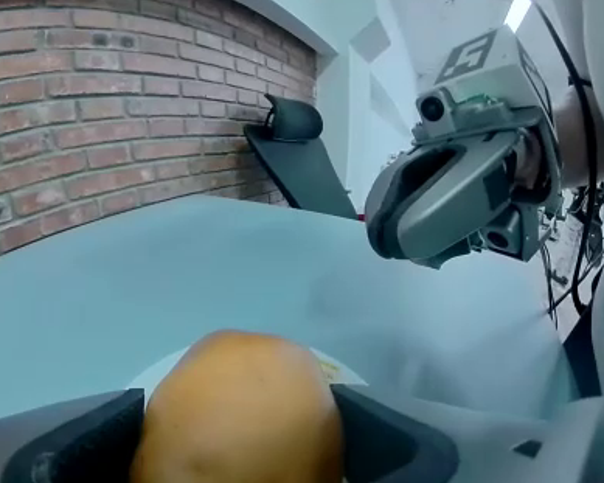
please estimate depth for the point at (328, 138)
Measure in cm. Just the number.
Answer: 133.9
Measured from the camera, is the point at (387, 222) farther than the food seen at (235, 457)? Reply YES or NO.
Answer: YES
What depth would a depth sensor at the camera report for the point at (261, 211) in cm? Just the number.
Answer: 50.8
